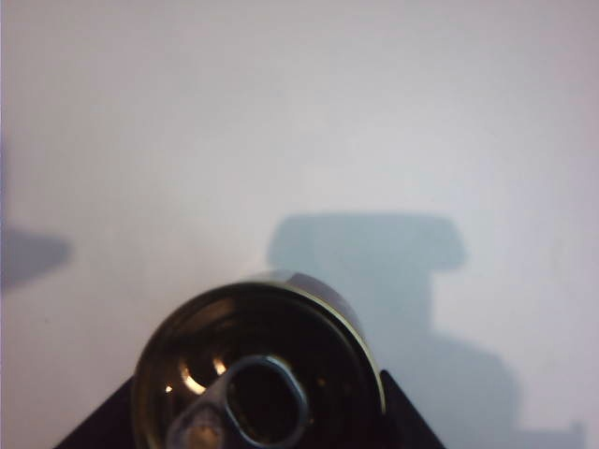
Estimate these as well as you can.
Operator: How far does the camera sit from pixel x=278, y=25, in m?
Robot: 0.220 m.
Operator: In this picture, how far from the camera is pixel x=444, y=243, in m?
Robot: 0.186 m.
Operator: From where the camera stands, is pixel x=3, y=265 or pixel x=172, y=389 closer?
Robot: Pixel x=172, y=389.
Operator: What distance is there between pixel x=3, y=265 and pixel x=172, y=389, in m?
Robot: 0.160 m.
